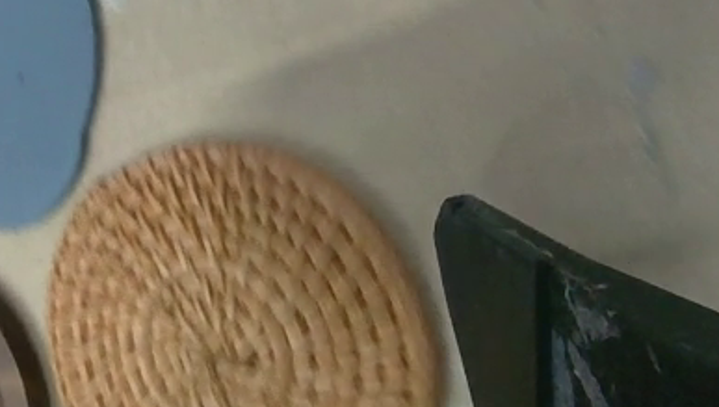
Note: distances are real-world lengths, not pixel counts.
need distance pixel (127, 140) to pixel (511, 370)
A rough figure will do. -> Approx. 11 cm
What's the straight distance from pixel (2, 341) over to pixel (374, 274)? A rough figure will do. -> Approx. 11 cm
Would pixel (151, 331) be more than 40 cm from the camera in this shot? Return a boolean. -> False
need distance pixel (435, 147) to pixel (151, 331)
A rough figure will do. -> Approx. 8 cm
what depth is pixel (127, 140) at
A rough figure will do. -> Approx. 19 cm
